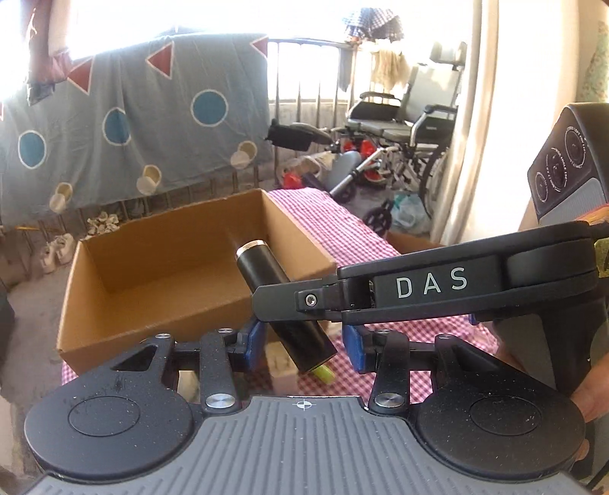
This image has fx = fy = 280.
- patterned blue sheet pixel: (x=125, y=122)
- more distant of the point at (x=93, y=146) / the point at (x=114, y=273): the point at (x=93, y=146)
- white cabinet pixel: no white cabinet in this image
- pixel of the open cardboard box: (x=160, y=301)
